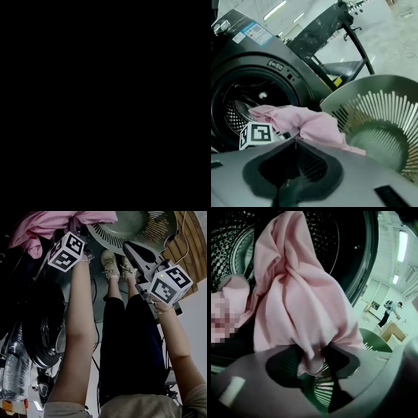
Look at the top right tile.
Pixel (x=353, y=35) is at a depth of 52.6 centimetres.
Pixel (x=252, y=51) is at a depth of 18.8 centimetres.
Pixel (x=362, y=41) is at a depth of 153.8 centimetres.
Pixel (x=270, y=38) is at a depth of 21.2 centimetres.
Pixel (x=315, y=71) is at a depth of 49.6 centimetres.
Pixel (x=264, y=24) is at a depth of 206.0 centimetres.
